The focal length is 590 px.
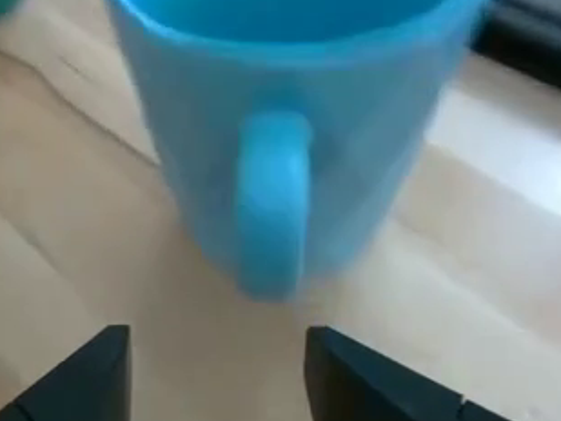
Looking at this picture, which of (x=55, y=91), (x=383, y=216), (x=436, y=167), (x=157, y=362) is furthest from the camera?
(x=55, y=91)

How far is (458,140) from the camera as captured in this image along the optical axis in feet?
0.764

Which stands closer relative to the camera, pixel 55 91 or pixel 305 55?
pixel 305 55

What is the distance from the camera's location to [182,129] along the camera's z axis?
142 millimetres

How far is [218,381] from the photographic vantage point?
17.3cm

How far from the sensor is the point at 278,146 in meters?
0.120

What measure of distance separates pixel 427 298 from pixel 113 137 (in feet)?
0.431

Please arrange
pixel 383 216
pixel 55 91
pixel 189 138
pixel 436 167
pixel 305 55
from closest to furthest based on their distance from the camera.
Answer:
pixel 305 55 → pixel 189 138 → pixel 383 216 → pixel 436 167 → pixel 55 91

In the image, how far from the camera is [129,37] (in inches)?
5.17

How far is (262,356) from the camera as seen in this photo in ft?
0.585

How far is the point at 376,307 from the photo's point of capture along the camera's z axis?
190 millimetres

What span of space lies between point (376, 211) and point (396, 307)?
3.3 cm

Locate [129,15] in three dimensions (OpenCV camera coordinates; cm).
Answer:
(-3.2, -4.1, 12.4)

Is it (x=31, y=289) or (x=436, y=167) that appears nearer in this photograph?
(x=31, y=289)

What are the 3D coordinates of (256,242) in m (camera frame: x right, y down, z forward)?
(-0.005, 0.006, 0.115)

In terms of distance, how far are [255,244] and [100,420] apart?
52 millimetres

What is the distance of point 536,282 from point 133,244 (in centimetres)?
12.9

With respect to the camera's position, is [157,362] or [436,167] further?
[436,167]

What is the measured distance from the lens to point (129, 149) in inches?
9.00

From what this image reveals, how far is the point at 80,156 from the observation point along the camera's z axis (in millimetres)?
226

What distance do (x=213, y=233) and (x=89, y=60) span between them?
12.7cm

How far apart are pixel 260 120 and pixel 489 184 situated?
0.123 metres

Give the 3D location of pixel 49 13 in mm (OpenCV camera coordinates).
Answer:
(-113, -97, 282)
